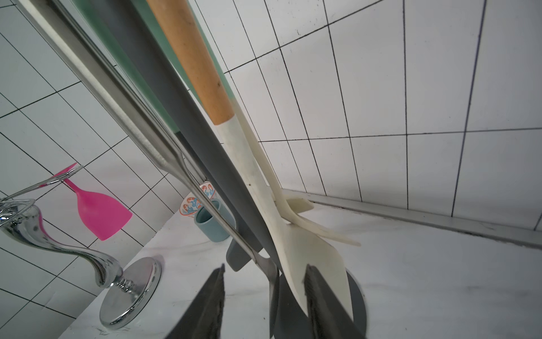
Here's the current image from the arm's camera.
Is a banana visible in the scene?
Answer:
No, it is not.
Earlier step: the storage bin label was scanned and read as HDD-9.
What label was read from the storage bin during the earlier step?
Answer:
HDD-9
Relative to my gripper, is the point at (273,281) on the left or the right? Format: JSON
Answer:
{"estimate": "right"}
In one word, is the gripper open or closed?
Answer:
Open
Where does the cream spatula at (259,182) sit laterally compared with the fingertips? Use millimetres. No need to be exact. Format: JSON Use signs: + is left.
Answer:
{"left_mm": 4}
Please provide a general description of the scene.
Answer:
Several long-handled kitchen utensils, including a cream one with a wooden handle, extend across the foreground above a pale surface. A pink spatula and a shiny metal stand with a round base are on the left, and a small teal cup is farther back. The walls behind are covered with white tiles separated by dark lines.
